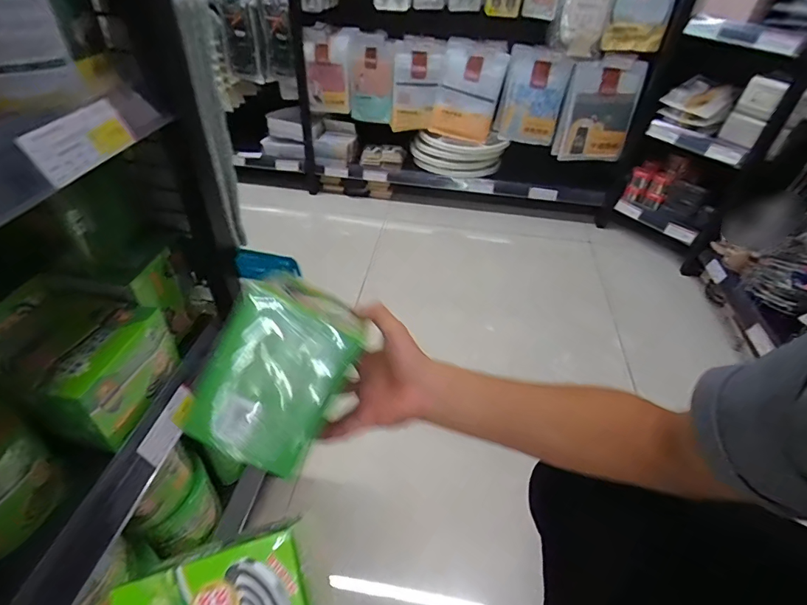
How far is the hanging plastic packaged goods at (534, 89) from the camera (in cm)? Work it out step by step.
Opposite edges: (545, 46), (522, 143)
Real span ≈ 33.0 cm
Span in the image = sqrt((545 - 522)^2 + (143 - 46)^2) = 100 px
Focal length ≈ 440 px
Distance from the camera = focal length * real span / span in the image = 440 * 33.0 / 100 = 145.2 cm
